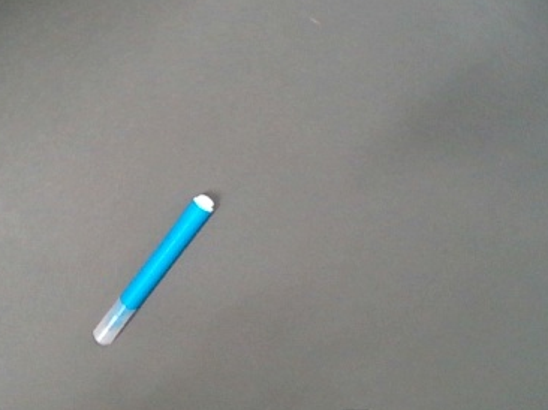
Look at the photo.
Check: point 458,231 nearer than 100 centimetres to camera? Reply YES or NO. YES.
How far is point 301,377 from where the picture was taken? 43.3 centimetres.
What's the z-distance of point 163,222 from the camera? 40.2 centimetres.
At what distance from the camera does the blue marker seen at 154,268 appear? 39.7 centimetres.
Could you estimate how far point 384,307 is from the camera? 42.7 centimetres.
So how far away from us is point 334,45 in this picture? 38.9 centimetres.
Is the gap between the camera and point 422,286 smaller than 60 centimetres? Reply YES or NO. YES.
